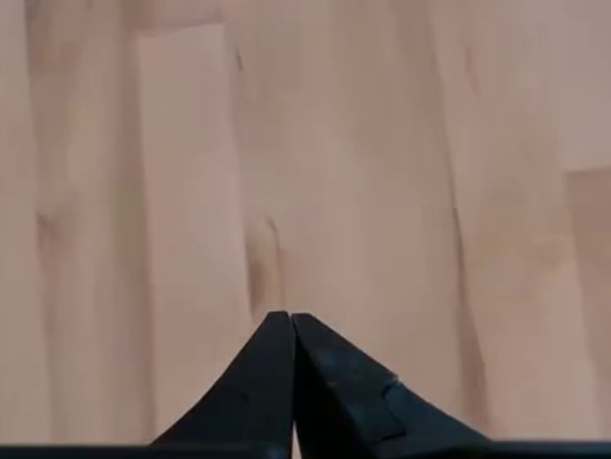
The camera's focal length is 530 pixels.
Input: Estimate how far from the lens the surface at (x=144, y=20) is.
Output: 24.3 centimeters
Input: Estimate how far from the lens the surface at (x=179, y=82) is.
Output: 24.1 centimeters
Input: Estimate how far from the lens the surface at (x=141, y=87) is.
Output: 24.0 centimeters
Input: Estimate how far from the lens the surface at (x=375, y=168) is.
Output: 24.2 centimeters
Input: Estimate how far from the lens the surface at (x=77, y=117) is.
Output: 23.7 centimeters
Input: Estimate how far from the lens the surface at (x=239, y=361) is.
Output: 8.1 centimeters
